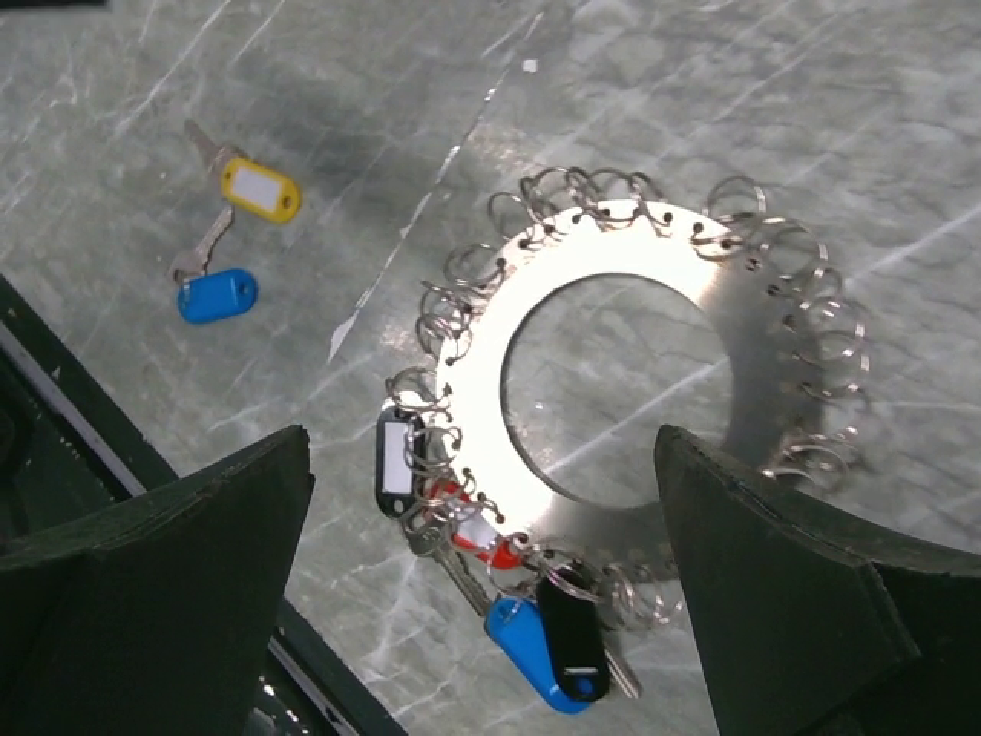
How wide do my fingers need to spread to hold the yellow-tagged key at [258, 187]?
2.2 cm.
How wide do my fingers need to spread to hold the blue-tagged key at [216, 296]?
2.3 cm.
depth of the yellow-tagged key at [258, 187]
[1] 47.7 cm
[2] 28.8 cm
2
